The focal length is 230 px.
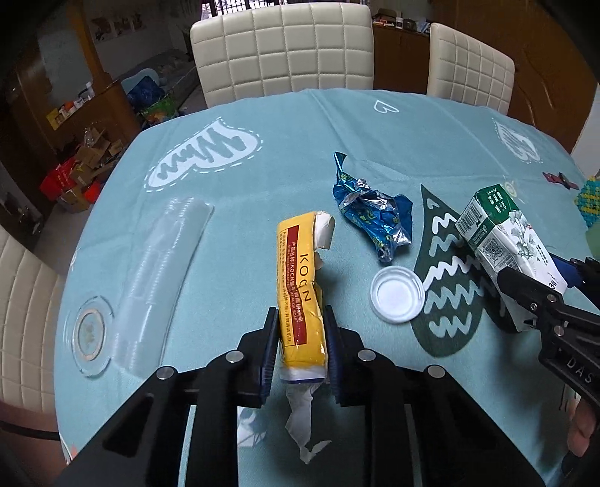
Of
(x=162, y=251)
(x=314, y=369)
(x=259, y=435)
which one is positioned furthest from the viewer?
(x=162, y=251)

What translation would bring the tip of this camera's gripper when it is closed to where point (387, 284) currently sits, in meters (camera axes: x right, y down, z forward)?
(0.063, -0.013, 0.025)

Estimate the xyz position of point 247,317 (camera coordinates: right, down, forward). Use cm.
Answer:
(-3.7, 4.5, 15.6)

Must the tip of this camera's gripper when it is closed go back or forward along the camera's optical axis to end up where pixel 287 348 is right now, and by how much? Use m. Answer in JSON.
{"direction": "back", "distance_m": 0.033}

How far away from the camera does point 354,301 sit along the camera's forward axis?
0.157m

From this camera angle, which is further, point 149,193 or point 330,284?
point 149,193

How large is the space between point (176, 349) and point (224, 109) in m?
0.388

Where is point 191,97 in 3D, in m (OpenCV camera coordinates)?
(-1.571, -2.274, 2.476)

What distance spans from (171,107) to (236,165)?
8.059ft

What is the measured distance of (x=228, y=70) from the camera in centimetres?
36.5

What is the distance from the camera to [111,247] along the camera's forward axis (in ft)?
0.660

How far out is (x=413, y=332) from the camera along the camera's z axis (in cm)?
14.1

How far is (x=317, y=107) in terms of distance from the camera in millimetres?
308

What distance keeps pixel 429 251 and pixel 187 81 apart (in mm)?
3791

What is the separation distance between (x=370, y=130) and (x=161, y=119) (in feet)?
8.002

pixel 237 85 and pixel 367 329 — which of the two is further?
pixel 237 85

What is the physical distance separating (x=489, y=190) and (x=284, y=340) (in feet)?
0.560

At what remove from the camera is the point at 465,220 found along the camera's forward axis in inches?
5.22

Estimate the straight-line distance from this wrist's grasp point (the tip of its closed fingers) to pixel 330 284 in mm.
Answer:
43

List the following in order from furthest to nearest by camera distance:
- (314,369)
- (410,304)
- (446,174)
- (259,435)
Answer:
1. (446,174)
2. (410,304)
3. (259,435)
4. (314,369)

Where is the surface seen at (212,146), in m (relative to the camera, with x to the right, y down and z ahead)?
(-0.120, -0.146, 0.272)

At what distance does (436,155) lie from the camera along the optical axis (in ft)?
0.776

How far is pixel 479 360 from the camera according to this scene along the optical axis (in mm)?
121

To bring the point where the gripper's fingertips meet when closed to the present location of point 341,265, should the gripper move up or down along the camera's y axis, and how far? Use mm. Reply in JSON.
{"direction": "up", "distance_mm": 26}

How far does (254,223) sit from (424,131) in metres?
0.278

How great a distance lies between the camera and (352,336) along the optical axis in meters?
0.093

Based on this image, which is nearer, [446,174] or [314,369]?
[314,369]
